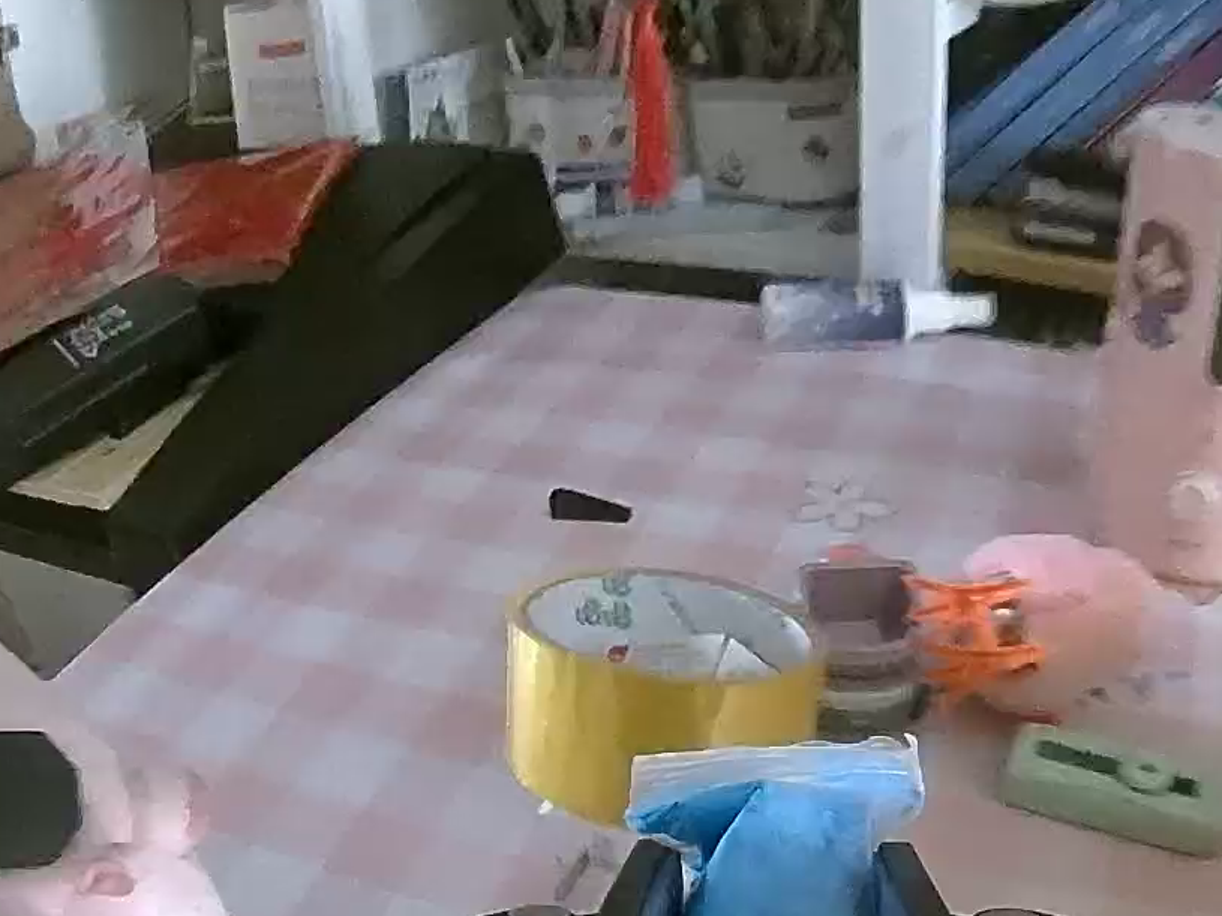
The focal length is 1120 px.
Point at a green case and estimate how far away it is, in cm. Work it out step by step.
Position in the image: (1113, 793)
Opposite edges: (1104, 834), (1129, 748)
Apparent size = √((1129 - 1104)² + (834 - 748)²) = 90 px
Real size ≈ 2.6 cm
Depth = focal length × real size / apparent size = 1120 × 2.6 / 90 = 32.4 cm
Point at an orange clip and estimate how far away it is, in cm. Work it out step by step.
Position in the image: (963, 643)
Opposite edges: (965, 578), (989, 690)
Apparent size = √((989 - 965)² + (690 - 578)²) = 115 px
Real size ≈ 3.2 cm
Depth = focal length × real size / apparent size = 1120 × 3.2 / 115 = 31.2 cm
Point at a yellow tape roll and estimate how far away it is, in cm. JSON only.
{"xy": [655, 688], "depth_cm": 26.9}
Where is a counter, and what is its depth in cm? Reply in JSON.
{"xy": [386, 568], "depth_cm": 41.6}
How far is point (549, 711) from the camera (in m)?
0.281
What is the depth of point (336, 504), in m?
0.457
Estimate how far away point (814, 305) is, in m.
0.549
